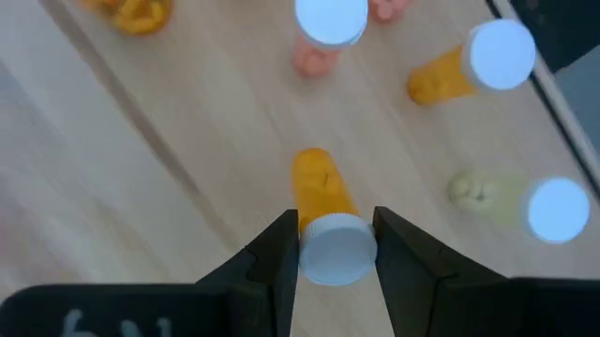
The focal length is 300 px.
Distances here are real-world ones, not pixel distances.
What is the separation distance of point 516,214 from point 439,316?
0.304 ft

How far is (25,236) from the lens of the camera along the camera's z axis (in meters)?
0.21

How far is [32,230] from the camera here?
0.684 feet

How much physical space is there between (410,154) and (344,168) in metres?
0.04

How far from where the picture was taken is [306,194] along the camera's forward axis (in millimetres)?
125

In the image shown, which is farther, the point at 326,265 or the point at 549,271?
the point at 549,271

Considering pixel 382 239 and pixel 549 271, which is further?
pixel 549 271

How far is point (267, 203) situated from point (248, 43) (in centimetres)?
8.9

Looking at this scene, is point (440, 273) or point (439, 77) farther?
point (439, 77)

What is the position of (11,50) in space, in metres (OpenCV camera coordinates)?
(-0.192, -0.079, 0.198)

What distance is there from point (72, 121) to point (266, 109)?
0.462 ft

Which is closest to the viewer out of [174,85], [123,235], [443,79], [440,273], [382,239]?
[440,273]

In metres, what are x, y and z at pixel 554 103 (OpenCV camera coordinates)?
(0.174, -0.047, 0.211)

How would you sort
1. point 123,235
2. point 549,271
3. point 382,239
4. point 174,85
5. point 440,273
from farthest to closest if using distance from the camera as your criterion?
point 123,235 → point 549,271 → point 174,85 → point 382,239 → point 440,273

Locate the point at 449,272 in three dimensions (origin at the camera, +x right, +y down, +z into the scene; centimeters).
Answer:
(3.0, 2.1, 6.2)

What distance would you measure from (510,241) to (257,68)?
0.18 metres

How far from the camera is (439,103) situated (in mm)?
175

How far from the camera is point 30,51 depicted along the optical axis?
19.9 centimetres

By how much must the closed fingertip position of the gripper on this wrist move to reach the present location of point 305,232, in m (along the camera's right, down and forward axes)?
(-0.010, 0.001, -0.012)

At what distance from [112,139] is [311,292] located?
168 mm

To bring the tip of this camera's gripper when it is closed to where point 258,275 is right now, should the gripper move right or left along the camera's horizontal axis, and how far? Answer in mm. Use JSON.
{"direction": "left", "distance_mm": 20}

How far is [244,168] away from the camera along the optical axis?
17.1 cm

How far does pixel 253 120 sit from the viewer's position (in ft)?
0.56

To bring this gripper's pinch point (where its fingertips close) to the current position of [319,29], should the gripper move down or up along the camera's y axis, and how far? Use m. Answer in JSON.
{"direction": "up", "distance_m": 0.068}

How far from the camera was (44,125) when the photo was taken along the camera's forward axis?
0.668ft

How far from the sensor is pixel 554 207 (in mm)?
119

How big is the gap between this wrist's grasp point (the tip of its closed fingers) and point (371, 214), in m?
0.07
